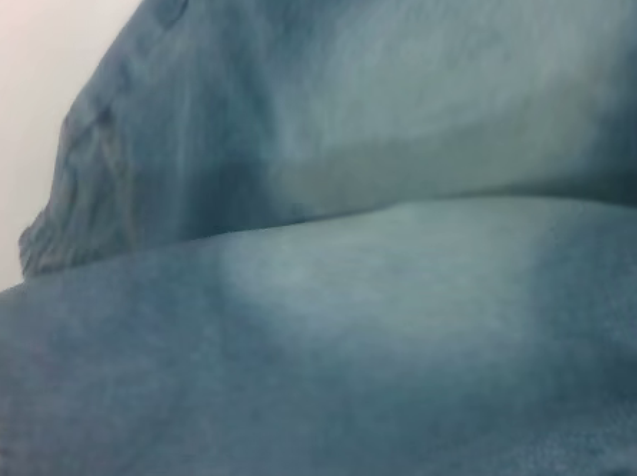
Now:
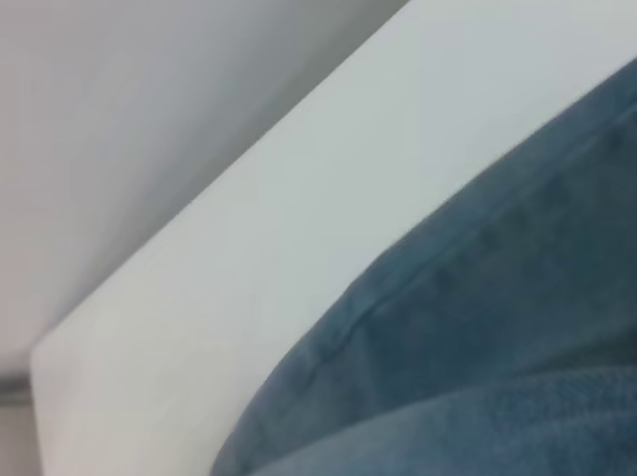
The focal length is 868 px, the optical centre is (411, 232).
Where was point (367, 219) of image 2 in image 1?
out of view
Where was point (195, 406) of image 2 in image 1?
[41, 17]
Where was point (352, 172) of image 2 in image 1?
out of view
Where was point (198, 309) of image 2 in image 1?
out of view
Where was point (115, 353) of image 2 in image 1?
out of view
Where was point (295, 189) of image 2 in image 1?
out of view
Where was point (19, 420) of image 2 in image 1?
out of view
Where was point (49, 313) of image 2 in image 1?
out of view
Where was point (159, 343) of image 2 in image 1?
out of view
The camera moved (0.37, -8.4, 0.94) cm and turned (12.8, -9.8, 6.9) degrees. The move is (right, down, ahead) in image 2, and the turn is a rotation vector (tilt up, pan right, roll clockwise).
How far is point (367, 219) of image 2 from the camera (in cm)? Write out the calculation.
Match in image 1: out of view, so can't triangulate
Depth: about 35.6 cm
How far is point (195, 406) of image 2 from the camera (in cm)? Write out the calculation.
Match in image 1: (41, 17)
Lens distortion: small
Corrected for the turn = (41, 17) rotated by (-12.8, 9.8, -6.9) degrees = (203, 255)
Shift in y = 255 - 406 = -151 px
Pixels from centre = 255 - 232 = 23 px
Depth = (focal length * move down - pixels from centre * move ahead) / shift = (868 * (-8.4) - 23 * 0.94) / (-151) = (-7291.2 - 21.62) / (-151) = -7312.82 / (-151) = 48.4 cm
